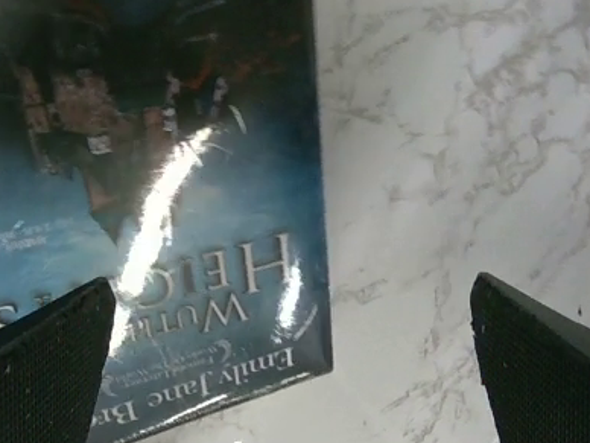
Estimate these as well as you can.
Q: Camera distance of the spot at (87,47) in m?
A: 0.189
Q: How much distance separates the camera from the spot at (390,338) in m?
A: 0.326
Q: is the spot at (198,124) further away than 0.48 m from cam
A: no
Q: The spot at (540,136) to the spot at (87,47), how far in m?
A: 0.236
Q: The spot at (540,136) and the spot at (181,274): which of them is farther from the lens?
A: spot at (540,136)
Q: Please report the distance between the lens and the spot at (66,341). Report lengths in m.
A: 0.121
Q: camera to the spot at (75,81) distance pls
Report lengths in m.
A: 0.191
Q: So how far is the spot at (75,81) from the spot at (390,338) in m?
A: 0.212
